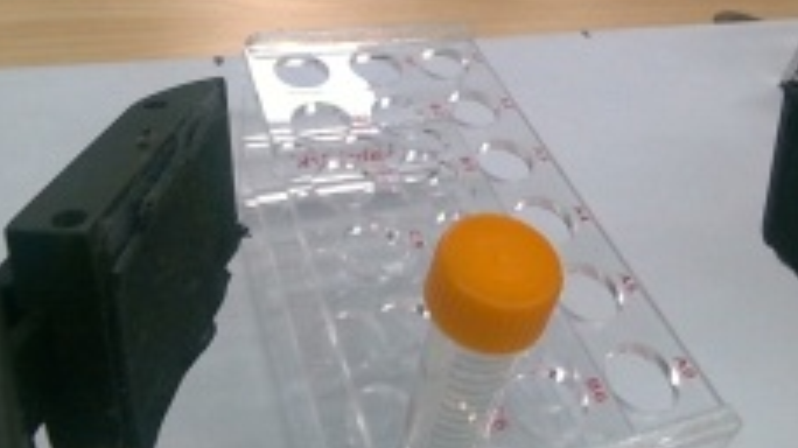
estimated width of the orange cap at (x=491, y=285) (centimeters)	2.0
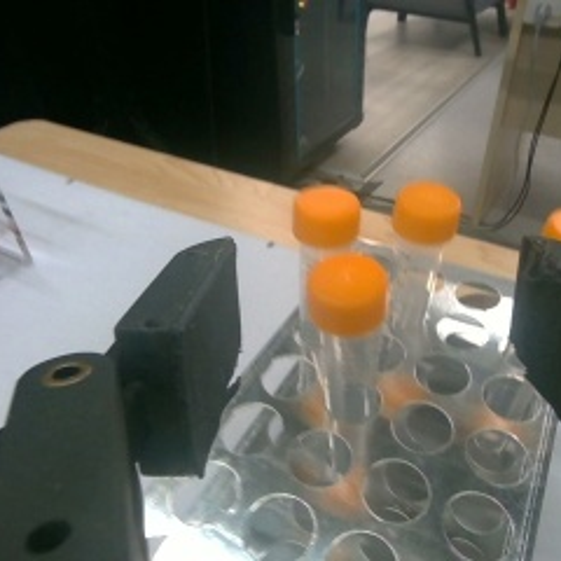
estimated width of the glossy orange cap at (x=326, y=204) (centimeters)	2.0
